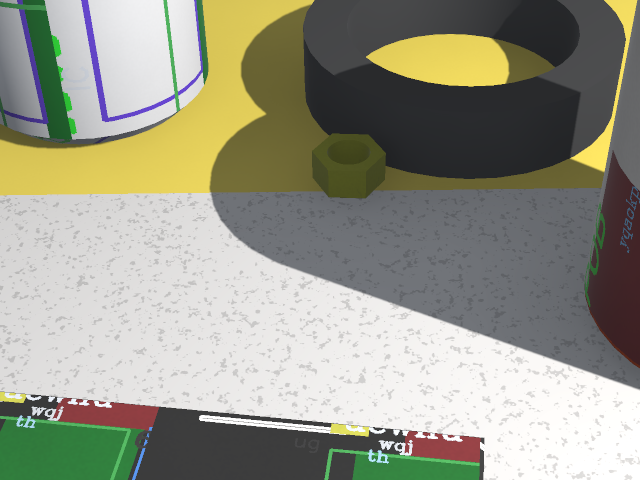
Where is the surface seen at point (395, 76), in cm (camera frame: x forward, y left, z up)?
(32.5, -2.3, 5.0)

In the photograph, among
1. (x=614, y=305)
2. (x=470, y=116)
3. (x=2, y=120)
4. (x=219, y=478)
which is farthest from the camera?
(x=2, y=120)

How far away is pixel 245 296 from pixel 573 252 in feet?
0.303

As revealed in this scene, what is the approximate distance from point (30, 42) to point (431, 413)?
161mm

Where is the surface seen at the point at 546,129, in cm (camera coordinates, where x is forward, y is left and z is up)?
(31.8, -6.8, 3.3)

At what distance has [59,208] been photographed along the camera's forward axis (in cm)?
31.6

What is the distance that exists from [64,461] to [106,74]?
163mm

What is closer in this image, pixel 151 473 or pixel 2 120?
pixel 151 473

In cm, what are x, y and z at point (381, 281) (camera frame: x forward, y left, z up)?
(28.9, -1.7, -1.1)

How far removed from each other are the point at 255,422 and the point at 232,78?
0.663 feet

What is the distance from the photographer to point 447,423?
25.0 cm

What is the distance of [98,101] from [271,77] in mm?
70

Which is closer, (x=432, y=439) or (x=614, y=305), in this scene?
(x=432, y=439)

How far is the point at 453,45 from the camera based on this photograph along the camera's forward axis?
1.270 feet

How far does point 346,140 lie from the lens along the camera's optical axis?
0.323 m

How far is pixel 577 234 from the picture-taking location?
0.303 m

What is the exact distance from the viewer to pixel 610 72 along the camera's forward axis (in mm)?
325

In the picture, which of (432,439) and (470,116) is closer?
(432,439)

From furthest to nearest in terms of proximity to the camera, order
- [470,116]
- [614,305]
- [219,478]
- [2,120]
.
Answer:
[2,120] > [470,116] > [614,305] > [219,478]

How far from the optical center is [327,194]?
31.8cm

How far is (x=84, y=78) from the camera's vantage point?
12.61 inches

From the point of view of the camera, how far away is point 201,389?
0.851 feet

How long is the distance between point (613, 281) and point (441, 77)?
0.447 ft
